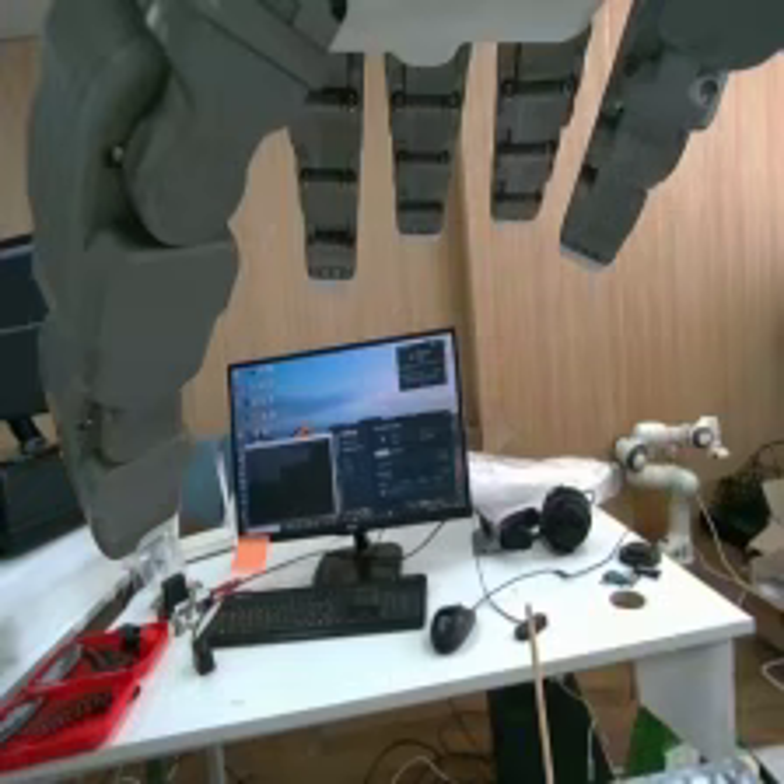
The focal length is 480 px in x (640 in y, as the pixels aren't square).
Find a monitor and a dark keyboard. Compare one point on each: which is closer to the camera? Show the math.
Monitor: pixel (362, 439), depth ≈ 109.8 cm
Dark keyboard: pixel (397, 607), depth ≈ 91.6 cm
Comparison: 91.6 < 109.8
Answer: dark keyboard
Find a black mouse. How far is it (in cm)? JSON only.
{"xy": [453, 624], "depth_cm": 80.7}
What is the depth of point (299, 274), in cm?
285.3
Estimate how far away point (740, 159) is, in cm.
278.2
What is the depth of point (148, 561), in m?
1.083
